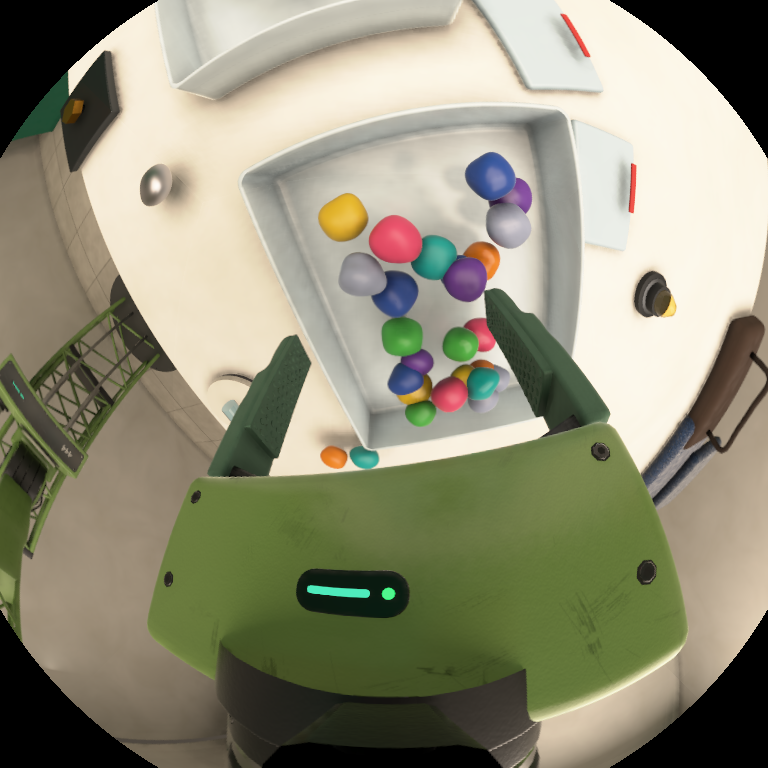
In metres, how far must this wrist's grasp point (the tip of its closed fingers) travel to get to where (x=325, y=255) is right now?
0.114

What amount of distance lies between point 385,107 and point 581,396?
228 mm

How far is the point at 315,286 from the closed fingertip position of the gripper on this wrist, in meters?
0.115

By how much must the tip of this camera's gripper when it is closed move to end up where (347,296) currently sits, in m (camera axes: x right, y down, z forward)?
(-0.036, -0.048, 0.088)

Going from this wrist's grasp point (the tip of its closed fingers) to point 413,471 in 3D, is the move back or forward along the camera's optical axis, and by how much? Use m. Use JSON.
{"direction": "back", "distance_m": 0.095}

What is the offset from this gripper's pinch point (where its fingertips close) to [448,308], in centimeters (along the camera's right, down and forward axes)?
(5.6, -3.9, 9.3)

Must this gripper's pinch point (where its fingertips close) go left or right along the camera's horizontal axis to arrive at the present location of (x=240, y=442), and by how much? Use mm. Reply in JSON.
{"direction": "left", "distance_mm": 58}

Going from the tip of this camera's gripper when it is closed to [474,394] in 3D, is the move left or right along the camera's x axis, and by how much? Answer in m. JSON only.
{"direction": "right", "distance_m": 0.063}

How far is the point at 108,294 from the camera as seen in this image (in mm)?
887

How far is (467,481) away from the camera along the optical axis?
0.142 feet

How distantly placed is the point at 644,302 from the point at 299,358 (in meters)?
0.361

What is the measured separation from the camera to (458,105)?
0.290 ft

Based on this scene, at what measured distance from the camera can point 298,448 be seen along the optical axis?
0.390m

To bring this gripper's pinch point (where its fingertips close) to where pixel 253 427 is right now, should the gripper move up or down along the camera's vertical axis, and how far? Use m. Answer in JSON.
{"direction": "down", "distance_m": 0.047}

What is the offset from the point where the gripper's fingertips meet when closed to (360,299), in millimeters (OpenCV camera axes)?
(-25, -46, 90)

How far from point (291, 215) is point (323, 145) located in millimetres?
73

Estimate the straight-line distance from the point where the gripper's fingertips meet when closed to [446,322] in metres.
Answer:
0.120

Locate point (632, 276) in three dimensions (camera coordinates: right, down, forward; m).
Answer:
(0.279, -0.120, 0.191)

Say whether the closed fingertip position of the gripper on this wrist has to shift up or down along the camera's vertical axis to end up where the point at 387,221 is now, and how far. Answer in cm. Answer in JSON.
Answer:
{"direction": "up", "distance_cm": 5.3}

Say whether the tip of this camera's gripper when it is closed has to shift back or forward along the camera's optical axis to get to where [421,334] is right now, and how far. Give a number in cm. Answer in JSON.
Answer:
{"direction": "forward", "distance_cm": 4.7}
